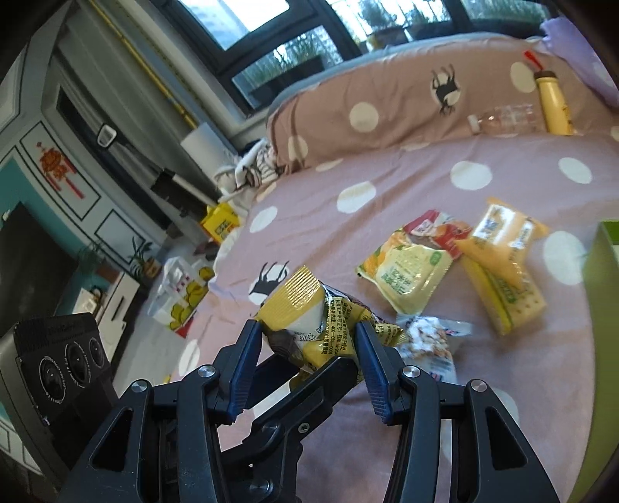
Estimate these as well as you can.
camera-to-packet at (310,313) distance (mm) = 109
